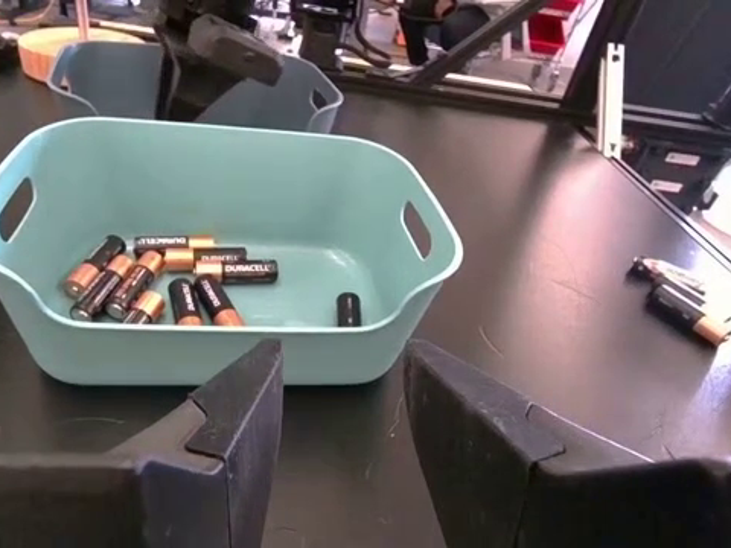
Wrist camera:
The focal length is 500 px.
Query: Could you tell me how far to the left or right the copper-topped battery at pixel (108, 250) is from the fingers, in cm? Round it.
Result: 14 cm to the left to line up with the copper-topped battery at pixel (108, 250).
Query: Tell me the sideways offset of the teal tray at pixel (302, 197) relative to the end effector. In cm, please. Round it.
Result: Should be 1 cm to the left.
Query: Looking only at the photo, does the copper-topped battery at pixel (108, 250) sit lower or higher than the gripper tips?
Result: The copper-topped battery at pixel (108, 250) is higher in the photo.
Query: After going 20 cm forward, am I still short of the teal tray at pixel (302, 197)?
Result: Yes
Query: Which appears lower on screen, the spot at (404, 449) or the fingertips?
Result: In the picture, the spot at (404, 449) appears lower than the fingertips.
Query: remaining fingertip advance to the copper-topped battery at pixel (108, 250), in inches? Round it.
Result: Estimated 8 in.
